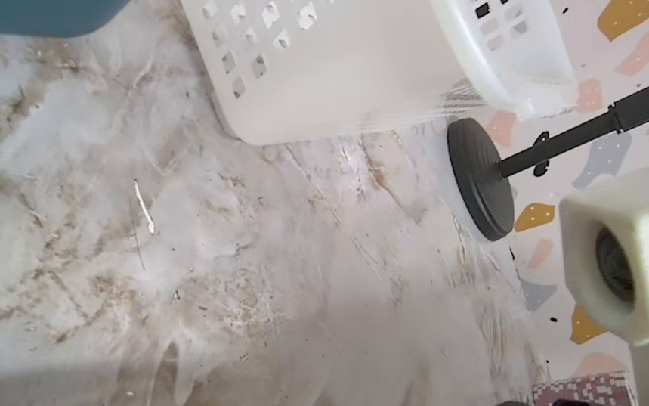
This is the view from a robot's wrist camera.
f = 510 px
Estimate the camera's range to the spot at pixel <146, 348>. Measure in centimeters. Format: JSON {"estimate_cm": 15.2}
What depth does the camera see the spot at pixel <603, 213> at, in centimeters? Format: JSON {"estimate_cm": 12.3}
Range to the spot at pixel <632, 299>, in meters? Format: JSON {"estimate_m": 0.120}
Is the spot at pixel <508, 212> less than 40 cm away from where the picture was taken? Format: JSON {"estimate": false}
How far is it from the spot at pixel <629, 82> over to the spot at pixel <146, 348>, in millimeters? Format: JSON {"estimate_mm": 585}
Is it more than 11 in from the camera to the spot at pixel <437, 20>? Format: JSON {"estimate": false}
